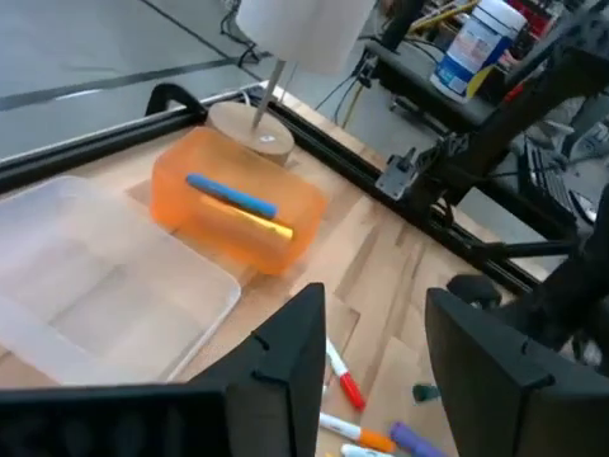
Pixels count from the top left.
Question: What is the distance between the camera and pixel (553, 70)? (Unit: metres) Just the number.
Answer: 0.469

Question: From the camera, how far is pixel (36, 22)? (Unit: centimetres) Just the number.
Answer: 233.5

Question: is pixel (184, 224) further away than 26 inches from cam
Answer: Nope.

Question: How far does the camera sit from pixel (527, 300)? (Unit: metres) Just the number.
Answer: 0.376

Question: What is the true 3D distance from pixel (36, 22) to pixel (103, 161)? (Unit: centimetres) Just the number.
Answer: 241.7

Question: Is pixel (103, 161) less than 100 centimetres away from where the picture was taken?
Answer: Yep.

